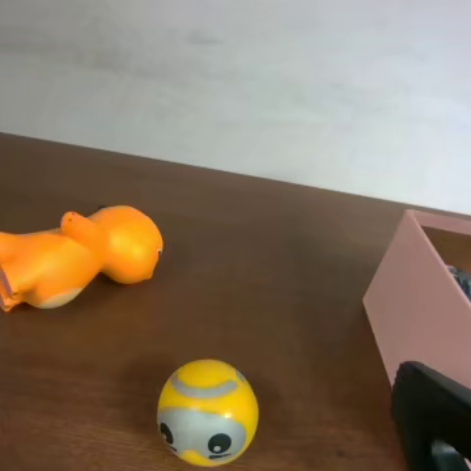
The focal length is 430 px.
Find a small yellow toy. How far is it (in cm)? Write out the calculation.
Position in the image: (207, 399)
Edge pixels: (157, 413), (258, 413)
Size in pixels = 258 - 157 = 101 px
Real size ≈ 5.6 cm
Distance from the camera = focal length * real size / size in pixels = 430 * 5.6 / 101 = 23.8 cm
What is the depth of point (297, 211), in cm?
55.1
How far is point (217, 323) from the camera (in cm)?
35.3
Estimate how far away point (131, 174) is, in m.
0.57
